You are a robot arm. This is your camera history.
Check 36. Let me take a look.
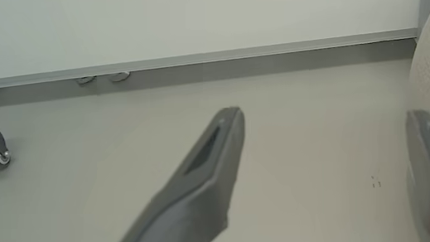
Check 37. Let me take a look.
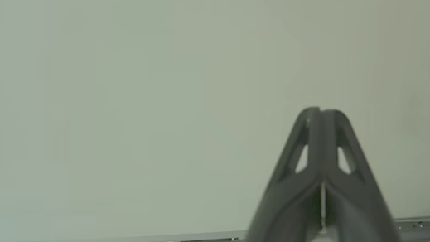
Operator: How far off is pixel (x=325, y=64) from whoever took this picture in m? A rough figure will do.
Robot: 0.73
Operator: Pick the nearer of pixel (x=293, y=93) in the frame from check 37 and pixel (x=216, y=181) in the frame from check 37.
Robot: pixel (x=293, y=93) in the frame from check 37
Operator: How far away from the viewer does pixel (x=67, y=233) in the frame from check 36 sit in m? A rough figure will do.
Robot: 0.64
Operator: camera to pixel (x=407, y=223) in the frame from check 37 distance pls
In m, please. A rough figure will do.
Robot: 0.94
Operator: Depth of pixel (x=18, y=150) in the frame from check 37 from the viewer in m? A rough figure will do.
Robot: 0.91
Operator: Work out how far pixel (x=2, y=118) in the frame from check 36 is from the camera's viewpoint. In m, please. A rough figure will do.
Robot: 0.86
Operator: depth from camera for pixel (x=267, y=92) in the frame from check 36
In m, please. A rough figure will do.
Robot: 0.72
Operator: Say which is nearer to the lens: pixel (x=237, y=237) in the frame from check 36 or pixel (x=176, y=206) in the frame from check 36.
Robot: pixel (x=176, y=206) in the frame from check 36
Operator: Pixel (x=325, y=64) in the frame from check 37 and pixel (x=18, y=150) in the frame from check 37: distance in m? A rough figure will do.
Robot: 0.63
